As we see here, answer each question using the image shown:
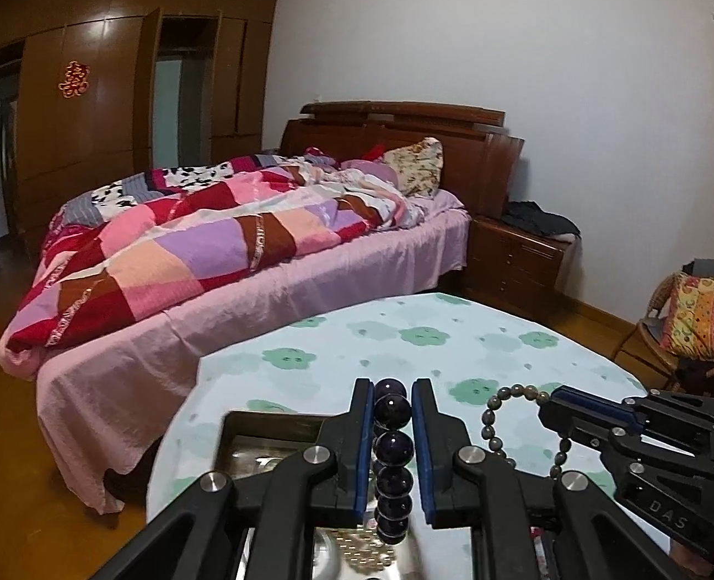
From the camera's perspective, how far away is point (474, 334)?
47.5 cm

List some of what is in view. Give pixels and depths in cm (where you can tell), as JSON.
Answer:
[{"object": "dark purple bead bracelet", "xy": [393, 450]}, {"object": "tin", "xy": [258, 440], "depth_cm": 29.0}, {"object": "bed", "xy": [220, 251], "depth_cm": 88.0}, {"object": "wicker chair", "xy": [660, 296], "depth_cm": 90.7}, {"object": "wooden nightstand", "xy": [518, 258], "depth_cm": 152.9}]

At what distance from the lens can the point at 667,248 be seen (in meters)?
1.23

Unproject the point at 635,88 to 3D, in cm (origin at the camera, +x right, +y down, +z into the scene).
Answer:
(143.0, -110.6, 109.5)

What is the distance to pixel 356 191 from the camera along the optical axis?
1485 millimetres

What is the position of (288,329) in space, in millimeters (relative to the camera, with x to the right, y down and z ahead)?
(-97, 54, 466)

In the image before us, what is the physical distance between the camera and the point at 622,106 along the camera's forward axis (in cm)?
119.0

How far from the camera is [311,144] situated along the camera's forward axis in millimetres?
2508

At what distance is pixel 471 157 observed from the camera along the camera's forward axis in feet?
5.56

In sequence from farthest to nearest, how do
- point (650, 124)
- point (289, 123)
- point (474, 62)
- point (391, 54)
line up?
1. point (289, 123)
2. point (391, 54)
3. point (474, 62)
4. point (650, 124)

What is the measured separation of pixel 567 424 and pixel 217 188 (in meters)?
1.28

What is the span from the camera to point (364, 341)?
45.3cm

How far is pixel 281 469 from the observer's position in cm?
7.3

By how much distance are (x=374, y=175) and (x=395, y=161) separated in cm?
31.0

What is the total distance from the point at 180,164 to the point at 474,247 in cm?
336.2

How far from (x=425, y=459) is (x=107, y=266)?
96.1 centimetres

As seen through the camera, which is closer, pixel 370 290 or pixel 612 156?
pixel 370 290
